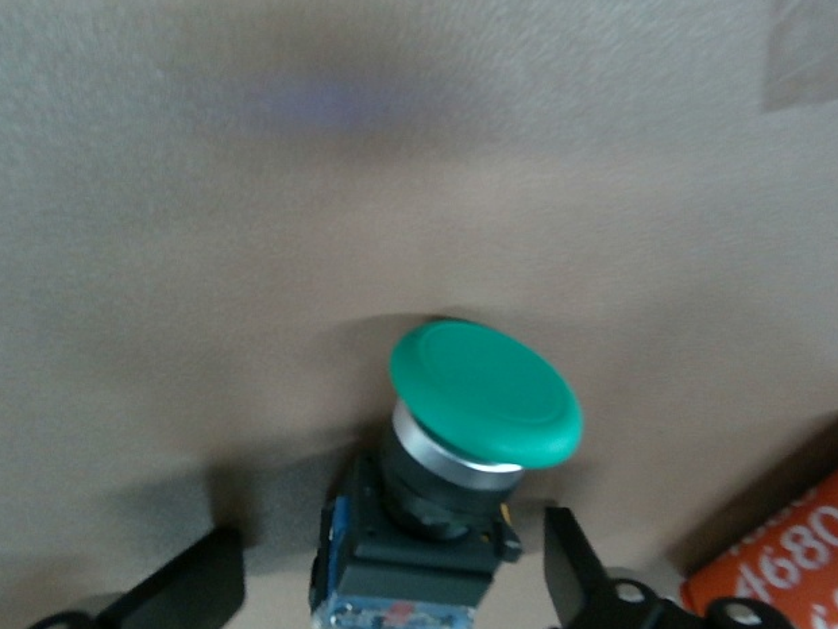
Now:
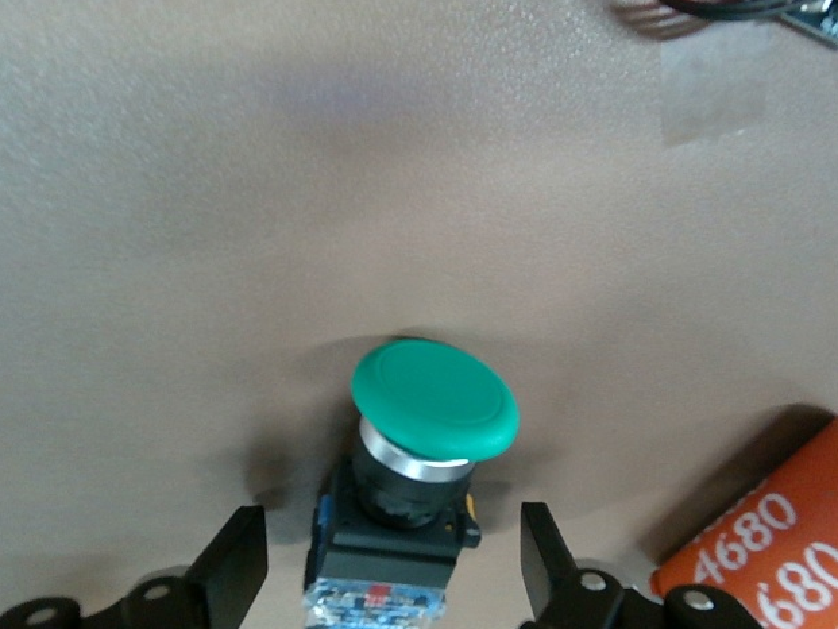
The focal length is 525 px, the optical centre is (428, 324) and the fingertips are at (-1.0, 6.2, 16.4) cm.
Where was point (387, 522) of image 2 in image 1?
[417, 532]
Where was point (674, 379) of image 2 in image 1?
[731, 378]
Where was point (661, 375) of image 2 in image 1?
[719, 373]
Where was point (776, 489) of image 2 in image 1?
[830, 501]
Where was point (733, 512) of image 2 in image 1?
[777, 524]
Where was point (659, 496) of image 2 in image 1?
[696, 503]
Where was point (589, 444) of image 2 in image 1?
[630, 446]
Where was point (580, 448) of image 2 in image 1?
[621, 450]
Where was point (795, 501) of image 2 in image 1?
out of view
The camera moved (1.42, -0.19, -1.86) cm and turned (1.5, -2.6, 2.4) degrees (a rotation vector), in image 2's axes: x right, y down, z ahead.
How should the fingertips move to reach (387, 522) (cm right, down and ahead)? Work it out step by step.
Same point in image 1: (417, 532)
Lens distortion: small
Without the rotation = (417, 532) rotated by (-1.5, 2.6, -2.4) degrees = (450, 548)
Shift in x = 450 - 387 = 63 px
Pixels from centre = 450 - 428 = 22 px
Depth = (focal length * move right - pixels from centre * move ahead) / shift = (525 * 1.42 - 22 * (-1.86)) / 63 = (745.5 - (-40.92)) / 63 = 786.42 / 63 = 12.5 cm
Right of the camera = (x - centre x) * depth / focal length = (387 - 428) * 12.5 / 525 = -1.0 cm
Down from the camera = (y - centre y) * depth / focal length = (522 - 324) * 12.5 / 525 = 4.7 cm
Offset = (right, down, depth) - fingertips = (-1.0, 4.7, 12.5) - (-1.0, 6.2, 16.4) = (0.0, -1.5, -3.9) cm
If I closed now, would that point be between the fingertips? no
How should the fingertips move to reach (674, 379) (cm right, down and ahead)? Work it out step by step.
Same point in image 1: (731, 378)
Lens distortion: small
Without the rotation = (731, 378) rotated by (-1.5, 2.6, -2.4) degrees = (767, 380)
Shift in x = 767 - 674 = 93 px
Pixels from centre = 767 - 428 = 339 px
Depth = (focal length * move right - pixels from centre * move ahead) / shift = (525 * 1.42 - 339 * (-1.86)) / 93 = (745.5 - (-630.54)) / 93 = 1376.04 / 93 = 14.8 cm
Right of the camera = (x - centre x) * depth / focal length = (674 - 428) * 14.8 / 525 = 6.9 cm
Down from the camera = (y - centre y) * depth / focal length = (379 - 324) * 14.8 / 525 = 1.6 cm
Offset = (right, down, depth) - fingertips = (6.9, 1.6, 14.8) - (-1.0, 6.2, 16.4) = (7.9, -4.6, -1.6) cm
If I closed now, would that point be between the fingertips? no
